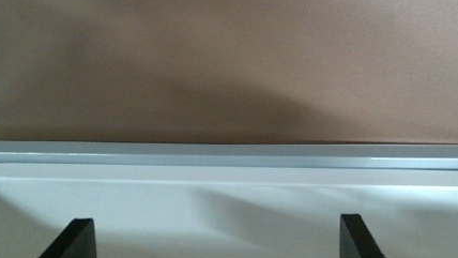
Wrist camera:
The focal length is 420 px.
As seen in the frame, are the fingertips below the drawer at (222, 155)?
Yes
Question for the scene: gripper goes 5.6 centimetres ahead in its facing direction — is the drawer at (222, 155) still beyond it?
No
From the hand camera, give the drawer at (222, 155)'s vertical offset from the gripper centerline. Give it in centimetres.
up by 2.1
